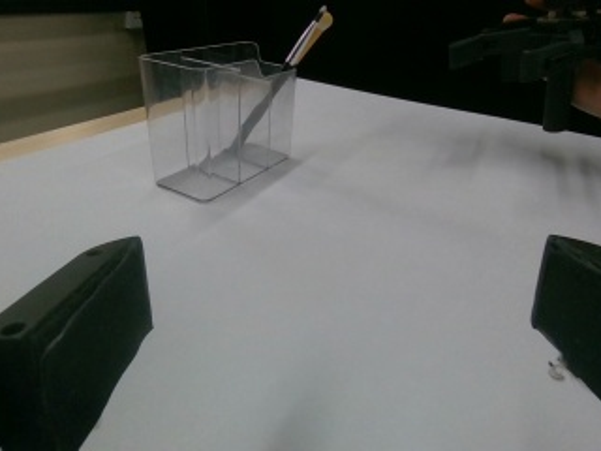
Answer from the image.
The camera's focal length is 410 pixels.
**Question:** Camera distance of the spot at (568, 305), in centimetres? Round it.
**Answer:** 8 centimetres, roughly.

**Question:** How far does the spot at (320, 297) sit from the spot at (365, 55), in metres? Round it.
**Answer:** Around 0.91 metres.

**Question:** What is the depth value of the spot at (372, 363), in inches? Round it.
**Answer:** That's 8 inches.

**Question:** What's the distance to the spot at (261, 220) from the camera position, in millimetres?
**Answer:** That's 303 millimetres.

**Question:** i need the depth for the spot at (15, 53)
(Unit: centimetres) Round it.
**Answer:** It's roughly 132 centimetres from the lens.

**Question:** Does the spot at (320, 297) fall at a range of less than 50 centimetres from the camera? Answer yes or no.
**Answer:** yes

